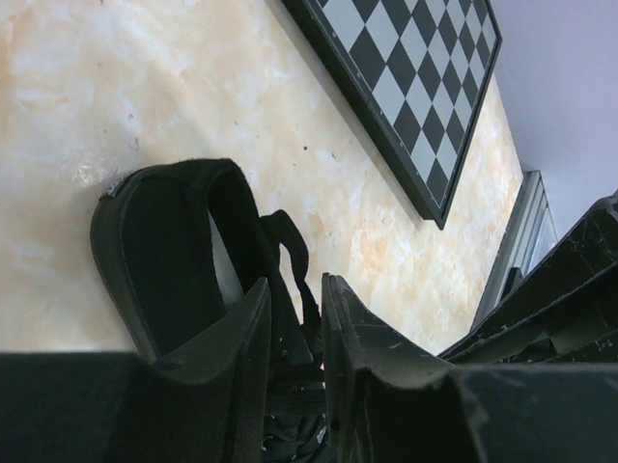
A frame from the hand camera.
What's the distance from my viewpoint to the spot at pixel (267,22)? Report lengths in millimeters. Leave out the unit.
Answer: 276
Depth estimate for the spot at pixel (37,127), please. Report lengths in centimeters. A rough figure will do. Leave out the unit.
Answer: 18
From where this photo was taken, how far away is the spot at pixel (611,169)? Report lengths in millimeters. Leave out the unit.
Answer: 666
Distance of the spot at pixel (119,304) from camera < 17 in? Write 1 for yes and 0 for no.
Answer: 1
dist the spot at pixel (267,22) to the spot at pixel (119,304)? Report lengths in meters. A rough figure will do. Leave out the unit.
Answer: 0.20
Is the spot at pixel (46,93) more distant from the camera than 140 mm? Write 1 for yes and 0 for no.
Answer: 1
